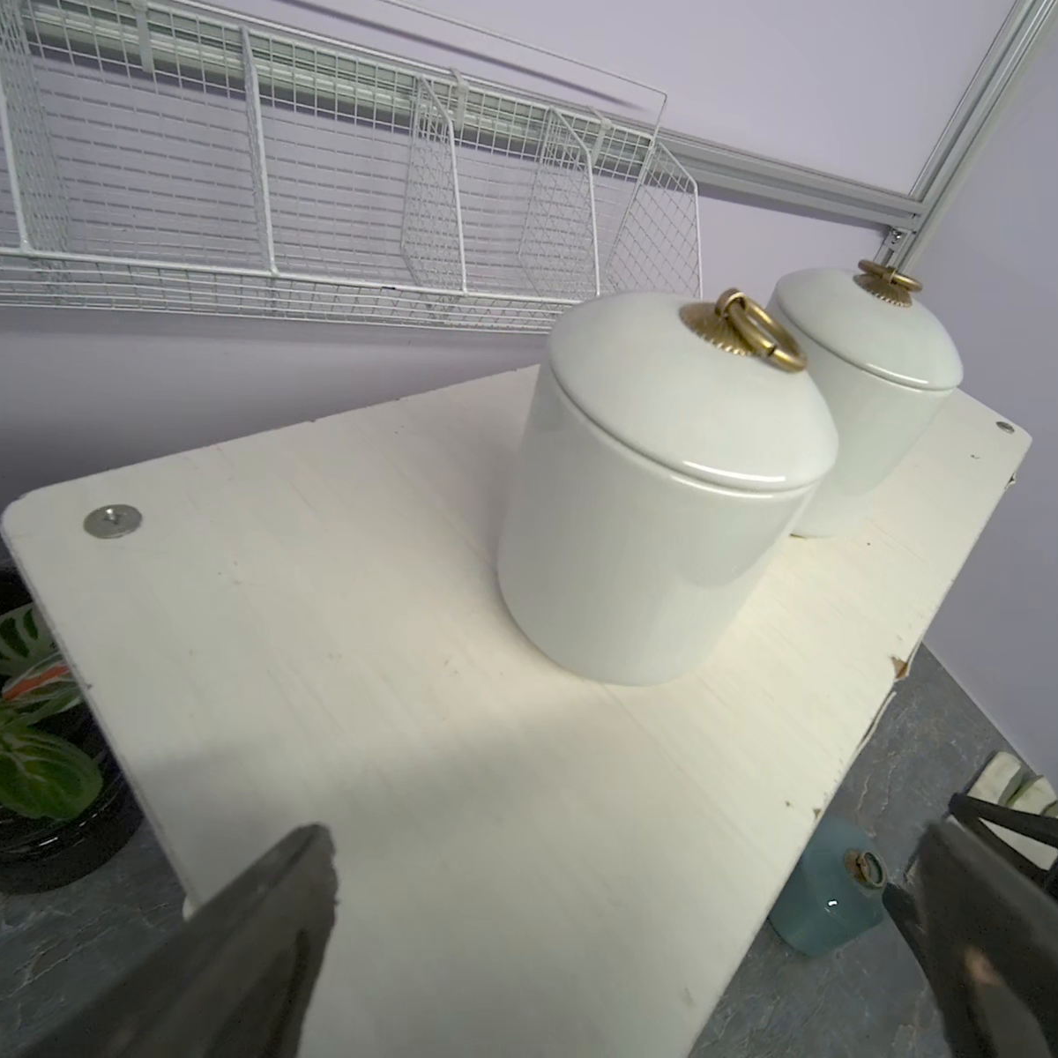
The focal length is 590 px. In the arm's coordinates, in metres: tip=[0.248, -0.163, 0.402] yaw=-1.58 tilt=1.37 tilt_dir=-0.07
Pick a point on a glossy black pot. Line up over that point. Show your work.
Glossy black pot: pixel (19, 853)
Going straight down, the gripper lands at: (549, 953)
Error right in the picture: about -0.243 m
Error up in the picture: about 0.106 m
Picture right, in the arm's axes = (cos(yaw), sin(yaw)) = (cos(-1.58), sin(-1.58)) = (-0.009, -1.000)
Picture up, in the arm's axes = (-sin(yaw), cos(yaw)) = (1.000, -0.009)
Move = error right * picture right + error up * picture up = -0.243 * (-0.009, -1.000) + 0.106 * (1.000, -0.009) = (0.108, 0.242) m
Target = tip + move = (0.248, -0.163) + (0.108, 0.242) = (0.356, 0.079) m
Length of the move = sqrt(0.108^2 + 0.242^2) = 0.265 m
Lined up to begin with (within 0.02 m)? 0.265 >= 0.02, so no
